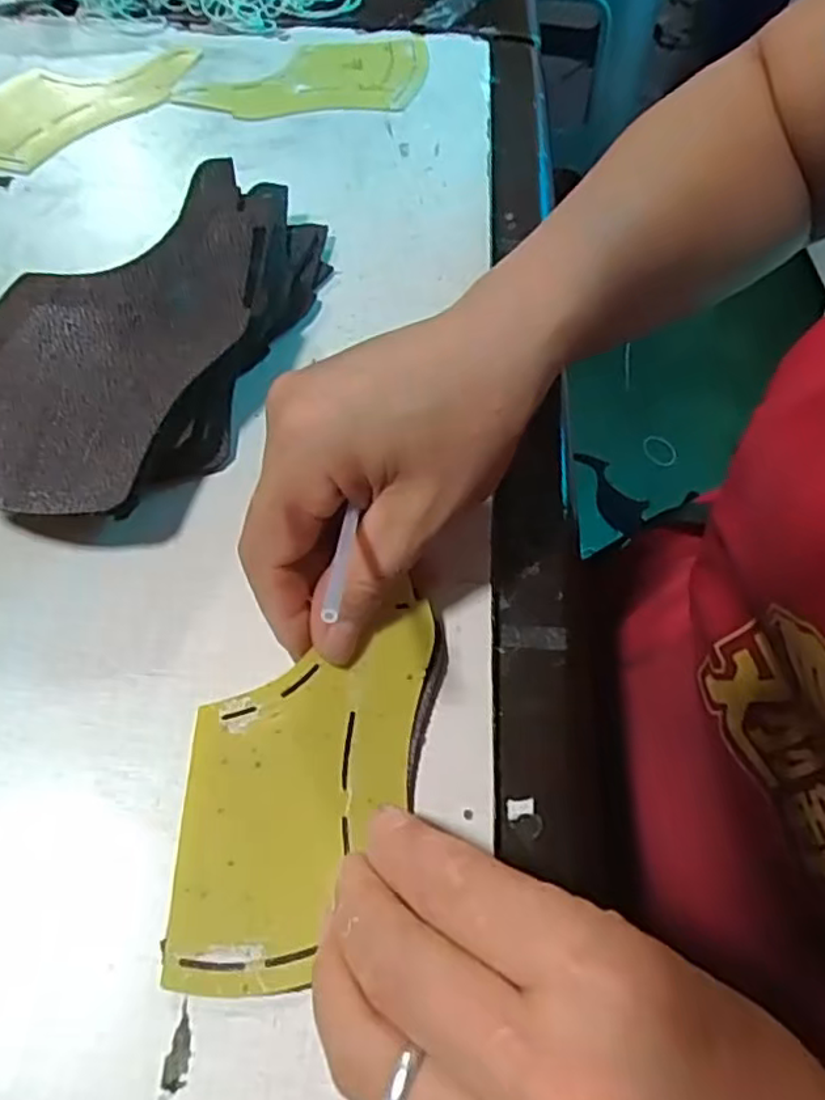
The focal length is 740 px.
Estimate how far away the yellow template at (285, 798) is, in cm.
23.3
